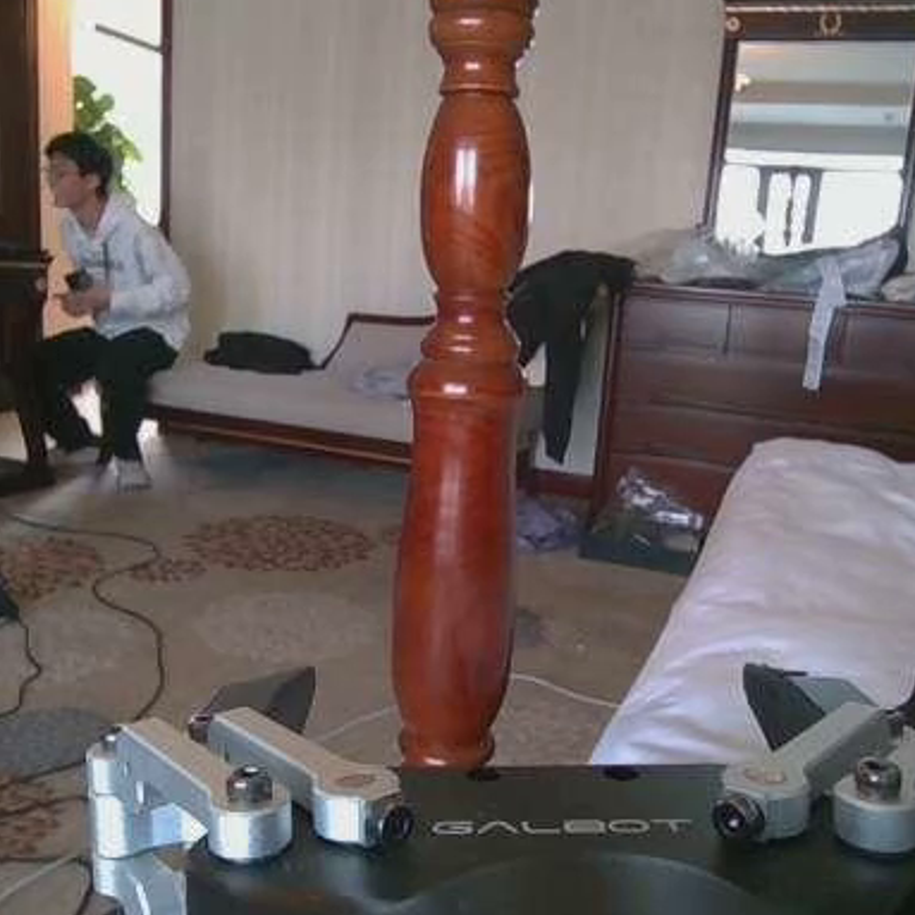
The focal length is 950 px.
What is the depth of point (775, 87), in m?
3.334
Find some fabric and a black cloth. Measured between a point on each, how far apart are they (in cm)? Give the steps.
Fabric: pixel (125, 252), depth ≈ 351.2 cm
Black cloth: pixel (77, 354), depth ≈ 345.5 cm
Offset in the image plane ≈ 42.1 cm
Depth offset = 351.2 − 345.5 = 5.7 cm
Straight-line distance = √(offset in the image plane² + depth offset²) = √(42.1² + 5.7²) = 42.5 cm
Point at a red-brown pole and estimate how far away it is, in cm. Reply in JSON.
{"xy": [455, 593], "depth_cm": 70.6}
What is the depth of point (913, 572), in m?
1.001
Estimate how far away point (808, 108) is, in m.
3.314
